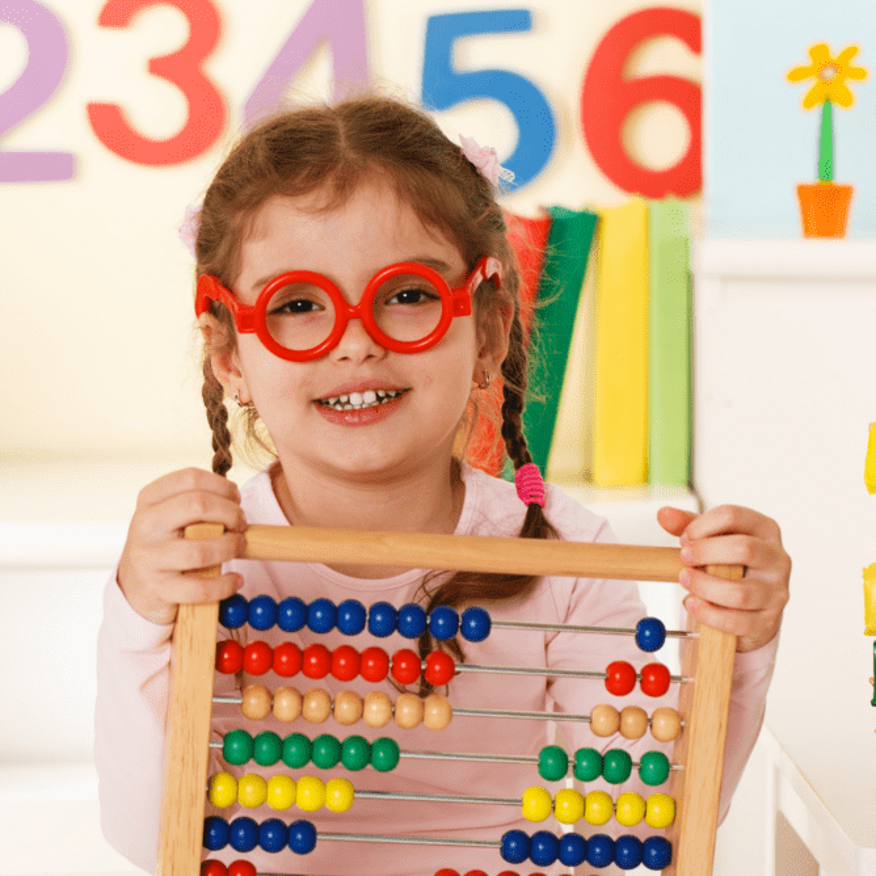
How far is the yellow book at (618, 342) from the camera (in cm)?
222.6
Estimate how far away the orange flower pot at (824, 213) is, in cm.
205.3
